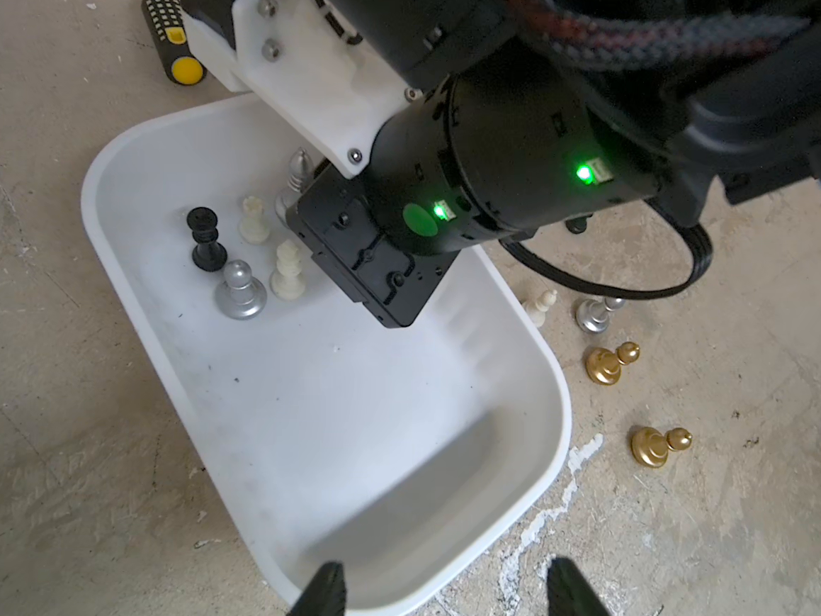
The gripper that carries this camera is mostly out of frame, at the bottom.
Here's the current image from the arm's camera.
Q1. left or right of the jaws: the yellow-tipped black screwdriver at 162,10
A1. Left

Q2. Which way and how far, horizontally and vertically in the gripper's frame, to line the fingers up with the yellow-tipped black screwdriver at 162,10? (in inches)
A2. Left: 7.4in; up: 4.5in

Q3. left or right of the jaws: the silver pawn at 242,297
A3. Left

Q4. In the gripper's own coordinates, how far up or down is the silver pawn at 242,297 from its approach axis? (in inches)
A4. Down: 0.9in

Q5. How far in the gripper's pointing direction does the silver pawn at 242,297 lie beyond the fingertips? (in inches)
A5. 7.2in

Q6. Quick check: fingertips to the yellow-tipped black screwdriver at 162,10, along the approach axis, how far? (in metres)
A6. 0.300m

